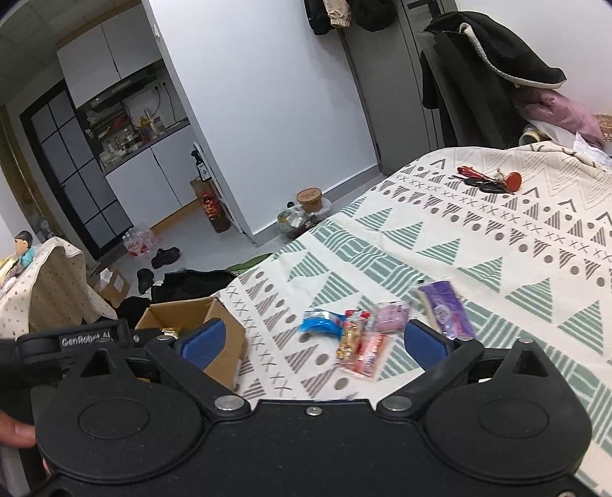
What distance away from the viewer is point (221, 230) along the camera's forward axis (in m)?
1.81

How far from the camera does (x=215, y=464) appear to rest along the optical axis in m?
0.04

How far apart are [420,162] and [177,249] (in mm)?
1616

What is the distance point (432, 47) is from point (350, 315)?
0.73 meters

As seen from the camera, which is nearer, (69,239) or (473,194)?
(473,194)

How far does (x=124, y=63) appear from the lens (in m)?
1.64

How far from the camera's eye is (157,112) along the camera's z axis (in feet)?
7.49

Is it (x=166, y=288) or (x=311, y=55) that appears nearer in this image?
(x=166, y=288)

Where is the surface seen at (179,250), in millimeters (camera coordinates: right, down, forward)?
(-899, -4, 1753)

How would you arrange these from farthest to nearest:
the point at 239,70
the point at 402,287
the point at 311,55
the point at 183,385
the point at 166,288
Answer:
1. the point at 311,55
2. the point at 239,70
3. the point at 166,288
4. the point at 402,287
5. the point at 183,385

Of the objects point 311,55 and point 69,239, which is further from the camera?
point 69,239

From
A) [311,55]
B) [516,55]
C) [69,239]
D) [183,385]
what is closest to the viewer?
[183,385]

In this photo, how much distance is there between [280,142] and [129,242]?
1.52 m

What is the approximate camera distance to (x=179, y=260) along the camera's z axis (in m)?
1.73

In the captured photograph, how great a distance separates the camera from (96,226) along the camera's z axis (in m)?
2.36

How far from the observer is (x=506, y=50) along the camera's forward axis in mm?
469

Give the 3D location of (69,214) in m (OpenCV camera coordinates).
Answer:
(-2.552, -0.381, 2.142)

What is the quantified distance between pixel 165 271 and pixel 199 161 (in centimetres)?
72.9

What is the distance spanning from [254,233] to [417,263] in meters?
1.20

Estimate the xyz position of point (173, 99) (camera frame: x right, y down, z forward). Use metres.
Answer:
(-1.408, -1.514, 2.321)

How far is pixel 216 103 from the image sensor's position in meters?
1.15

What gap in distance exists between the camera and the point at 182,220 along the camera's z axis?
7.570ft

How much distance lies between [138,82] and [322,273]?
2.69m
